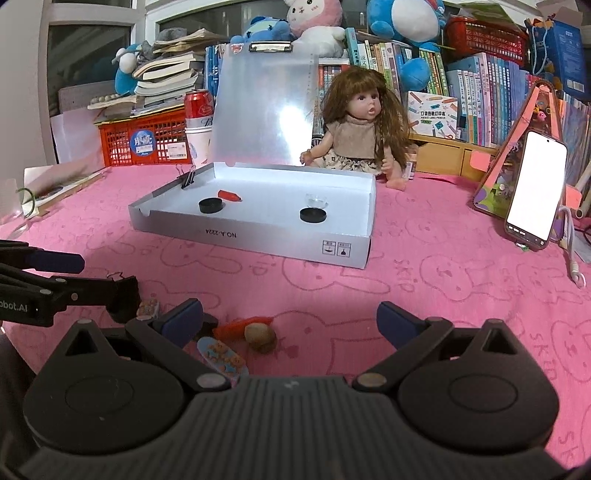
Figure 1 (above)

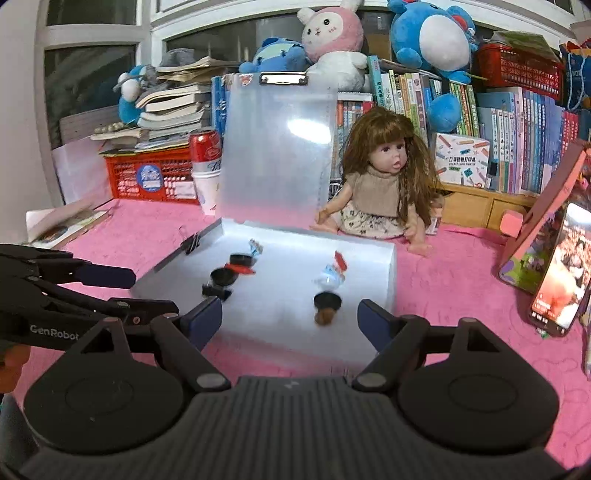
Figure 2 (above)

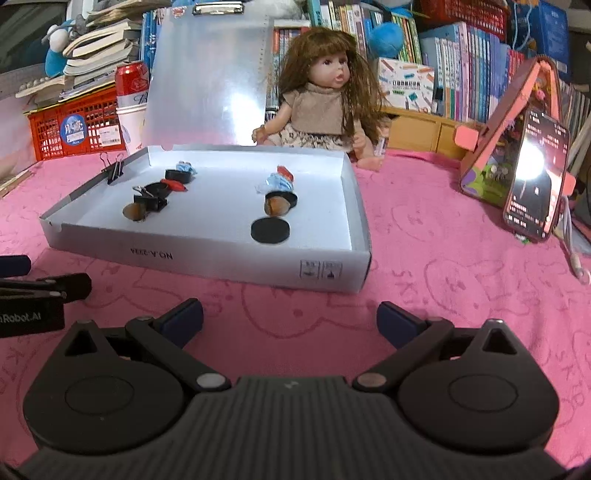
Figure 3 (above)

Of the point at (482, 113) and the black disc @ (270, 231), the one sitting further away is the point at (482, 113).
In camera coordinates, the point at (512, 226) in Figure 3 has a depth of 26cm.
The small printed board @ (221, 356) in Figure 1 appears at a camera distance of 16cm.
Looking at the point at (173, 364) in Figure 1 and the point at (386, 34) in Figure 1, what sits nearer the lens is the point at (173, 364) in Figure 1.
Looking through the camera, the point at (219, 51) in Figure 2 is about 71cm away.
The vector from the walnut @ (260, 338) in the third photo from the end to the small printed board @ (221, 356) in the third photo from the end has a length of 3cm.
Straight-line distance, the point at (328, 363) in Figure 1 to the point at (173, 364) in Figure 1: 13cm.
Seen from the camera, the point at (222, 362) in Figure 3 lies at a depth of 14cm.
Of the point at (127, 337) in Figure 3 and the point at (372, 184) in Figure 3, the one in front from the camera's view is the point at (127, 337) in Figure 3.
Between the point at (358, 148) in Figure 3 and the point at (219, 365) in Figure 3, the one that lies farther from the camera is the point at (358, 148) in Figure 3.
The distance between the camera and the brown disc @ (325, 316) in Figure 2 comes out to 29cm.
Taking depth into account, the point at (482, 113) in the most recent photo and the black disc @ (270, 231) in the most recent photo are 58cm apart.
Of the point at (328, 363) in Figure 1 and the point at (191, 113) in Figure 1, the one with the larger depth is the point at (191, 113) in Figure 1.
